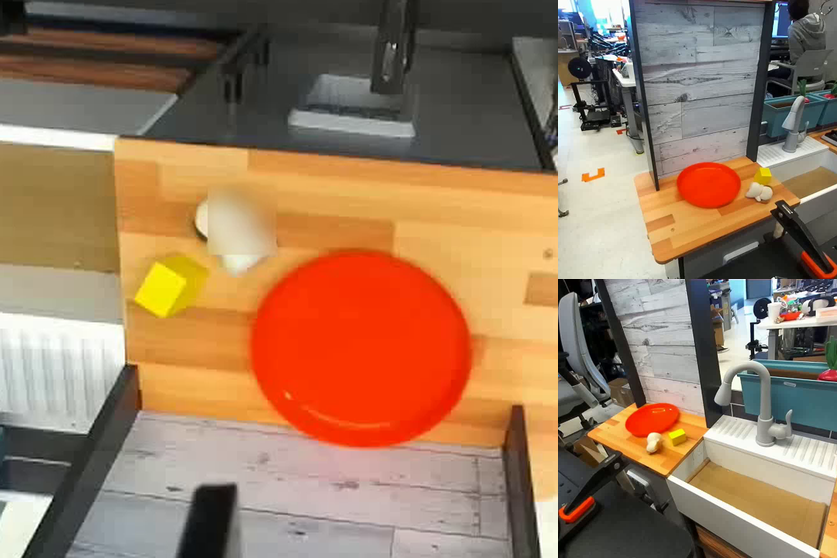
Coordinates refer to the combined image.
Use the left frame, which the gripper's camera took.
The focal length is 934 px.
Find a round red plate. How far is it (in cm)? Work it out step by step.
Location: (362, 348)
Opposite edges: (249, 349), (474, 349)
Size in the image = 474 − 249 = 225 px
Actual size ≈ 18.5 cm
Distance from the camera = focal length × actual size ÷ size in the image = 934 × 18.5 ÷ 225 = 76.8 cm
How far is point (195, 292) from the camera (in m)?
0.754
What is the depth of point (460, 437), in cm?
80.7
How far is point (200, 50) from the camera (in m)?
1.004
